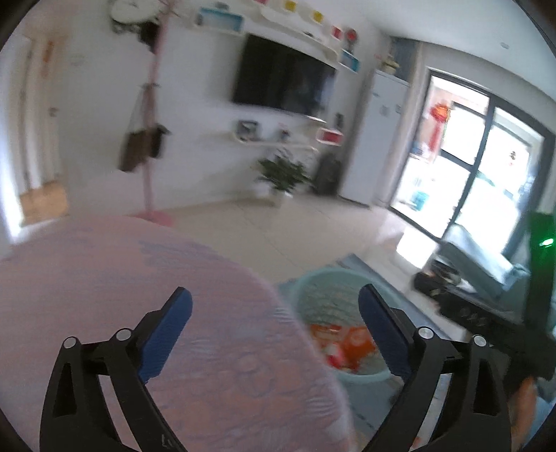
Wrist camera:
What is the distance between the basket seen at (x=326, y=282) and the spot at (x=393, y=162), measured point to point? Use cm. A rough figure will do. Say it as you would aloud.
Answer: Two hundred sixty centimetres
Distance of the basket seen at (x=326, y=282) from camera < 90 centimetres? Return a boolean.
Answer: True
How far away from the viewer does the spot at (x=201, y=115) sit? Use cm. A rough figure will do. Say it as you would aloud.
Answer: One hundred forty-two centimetres
